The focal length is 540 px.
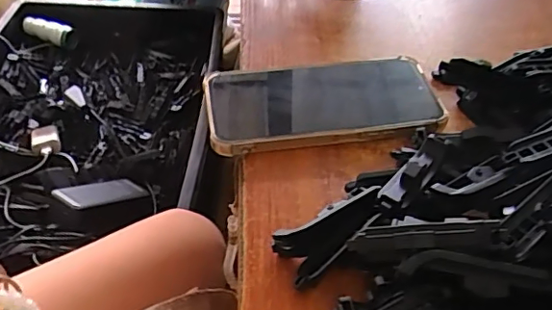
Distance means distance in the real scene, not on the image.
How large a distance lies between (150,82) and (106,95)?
0.082 metres

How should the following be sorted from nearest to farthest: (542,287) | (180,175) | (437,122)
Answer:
1. (542,287)
2. (437,122)
3. (180,175)

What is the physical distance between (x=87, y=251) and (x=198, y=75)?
0.601 metres

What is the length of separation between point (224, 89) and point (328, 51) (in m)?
0.112

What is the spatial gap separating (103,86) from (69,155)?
19.9cm

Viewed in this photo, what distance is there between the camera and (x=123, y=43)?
1040 mm

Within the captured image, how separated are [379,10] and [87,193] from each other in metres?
0.438

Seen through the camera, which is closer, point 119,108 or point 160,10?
point 119,108

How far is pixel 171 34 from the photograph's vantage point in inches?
41.39

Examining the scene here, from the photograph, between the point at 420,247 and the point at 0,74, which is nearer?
the point at 420,247

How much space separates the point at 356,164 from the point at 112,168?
0.509 meters

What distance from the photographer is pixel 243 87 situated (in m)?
0.401

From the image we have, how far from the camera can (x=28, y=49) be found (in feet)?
3.331

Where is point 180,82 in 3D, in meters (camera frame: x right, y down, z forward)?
(-0.171, -0.130, 0.960)

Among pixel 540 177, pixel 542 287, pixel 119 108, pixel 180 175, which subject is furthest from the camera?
pixel 119 108

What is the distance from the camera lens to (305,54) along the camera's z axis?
0.458m

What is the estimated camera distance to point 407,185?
0.309m

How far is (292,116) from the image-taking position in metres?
0.376

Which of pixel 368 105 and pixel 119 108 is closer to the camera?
pixel 368 105

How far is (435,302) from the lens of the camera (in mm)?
257

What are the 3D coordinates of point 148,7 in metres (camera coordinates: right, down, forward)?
(-0.252, -0.292, 1.063)

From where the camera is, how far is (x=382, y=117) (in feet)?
1.241

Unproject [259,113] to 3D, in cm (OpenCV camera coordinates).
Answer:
(-1.2, -3.0, 38.4)
